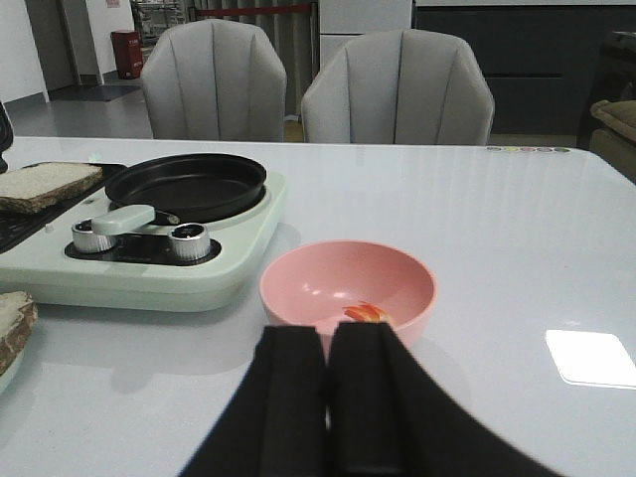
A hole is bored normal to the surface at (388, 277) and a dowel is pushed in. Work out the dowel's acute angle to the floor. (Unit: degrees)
25
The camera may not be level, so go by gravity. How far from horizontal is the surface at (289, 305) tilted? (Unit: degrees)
62
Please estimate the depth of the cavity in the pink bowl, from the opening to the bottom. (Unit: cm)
5
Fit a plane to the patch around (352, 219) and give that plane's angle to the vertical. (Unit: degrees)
90
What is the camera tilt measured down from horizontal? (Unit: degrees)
27
